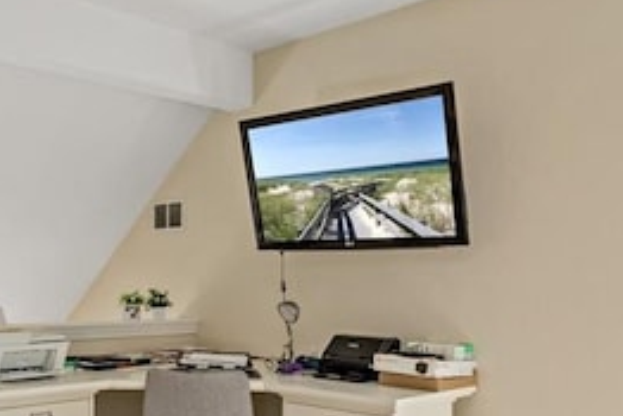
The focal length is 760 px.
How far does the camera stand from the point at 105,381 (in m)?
3.06

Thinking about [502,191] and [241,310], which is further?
[241,310]

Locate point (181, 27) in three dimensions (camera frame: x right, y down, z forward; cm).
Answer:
(-63, -85, 367)

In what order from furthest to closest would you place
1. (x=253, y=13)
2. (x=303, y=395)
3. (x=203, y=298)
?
1. (x=203, y=298)
2. (x=253, y=13)
3. (x=303, y=395)

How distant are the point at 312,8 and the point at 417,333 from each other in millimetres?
1503

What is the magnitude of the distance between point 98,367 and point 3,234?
1.17 m

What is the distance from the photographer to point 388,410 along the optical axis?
2.75 metres

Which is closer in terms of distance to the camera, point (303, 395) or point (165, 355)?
point (303, 395)

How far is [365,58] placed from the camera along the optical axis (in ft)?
12.0

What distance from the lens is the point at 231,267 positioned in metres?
4.13

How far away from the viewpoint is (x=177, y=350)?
161 inches

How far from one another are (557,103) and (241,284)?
1782mm

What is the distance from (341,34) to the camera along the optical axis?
377cm

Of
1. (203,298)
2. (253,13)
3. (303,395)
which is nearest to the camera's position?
(303,395)

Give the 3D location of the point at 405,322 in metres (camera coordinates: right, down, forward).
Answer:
(0.40, 0.51, 3.45)

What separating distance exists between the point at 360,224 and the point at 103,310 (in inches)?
87.9

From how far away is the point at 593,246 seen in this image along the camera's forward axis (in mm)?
2969

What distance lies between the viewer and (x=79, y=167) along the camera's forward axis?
4.14m

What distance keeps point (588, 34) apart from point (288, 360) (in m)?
1.79

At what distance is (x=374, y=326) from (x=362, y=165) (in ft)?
2.45

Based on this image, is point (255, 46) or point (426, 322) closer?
point (426, 322)

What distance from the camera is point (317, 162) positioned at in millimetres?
3479

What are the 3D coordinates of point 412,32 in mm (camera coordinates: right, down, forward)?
(406, -743, 3525)
